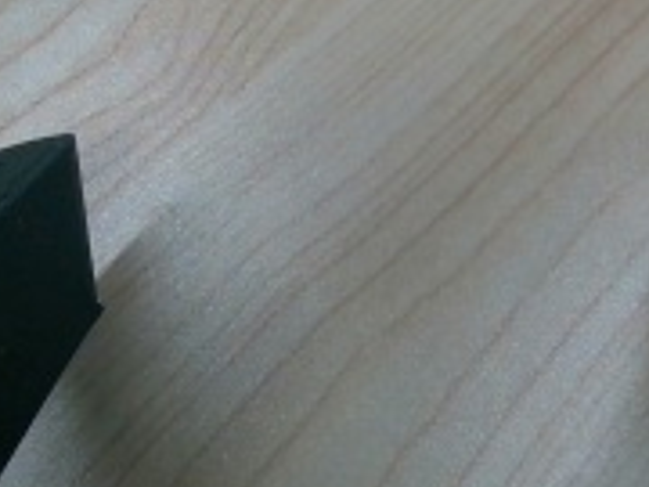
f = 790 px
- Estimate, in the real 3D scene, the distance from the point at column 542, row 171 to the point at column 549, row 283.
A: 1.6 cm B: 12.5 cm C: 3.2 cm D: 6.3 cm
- A
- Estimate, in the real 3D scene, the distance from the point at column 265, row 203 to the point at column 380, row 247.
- 1.7 cm
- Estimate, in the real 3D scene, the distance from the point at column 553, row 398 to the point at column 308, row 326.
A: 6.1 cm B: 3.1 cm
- B
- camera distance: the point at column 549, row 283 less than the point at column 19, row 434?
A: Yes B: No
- B
